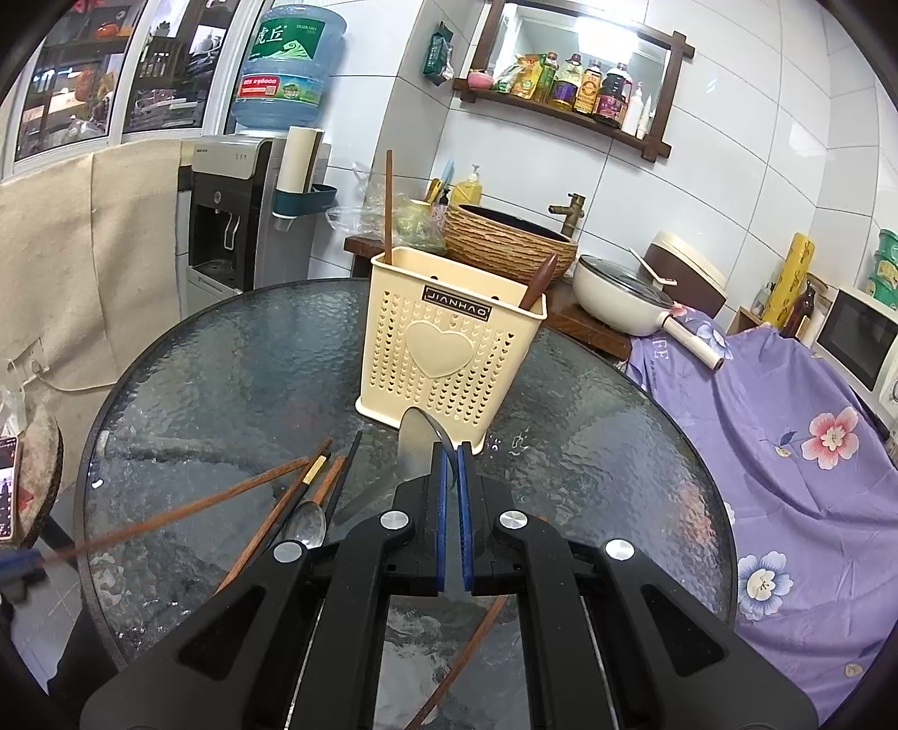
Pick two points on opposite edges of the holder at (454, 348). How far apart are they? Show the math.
Actual span ≈ 13.1 cm
Opposite edges: (366, 326), (515, 373)
Apparent span = √((515 − 366)² + (373 − 326)²) = 156 px
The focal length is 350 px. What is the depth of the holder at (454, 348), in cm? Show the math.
Distance from the camera = focal length × actual span / apparent span = 350 × 13.1 / 156 = 29.4 cm
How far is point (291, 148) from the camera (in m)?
0.643
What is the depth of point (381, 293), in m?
0.270
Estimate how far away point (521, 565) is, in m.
0.069
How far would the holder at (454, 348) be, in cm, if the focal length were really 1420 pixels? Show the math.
Distance from the camera = focal length × actual span / apparent span = 1420 × 13.1 / 156 = 119.2 cm
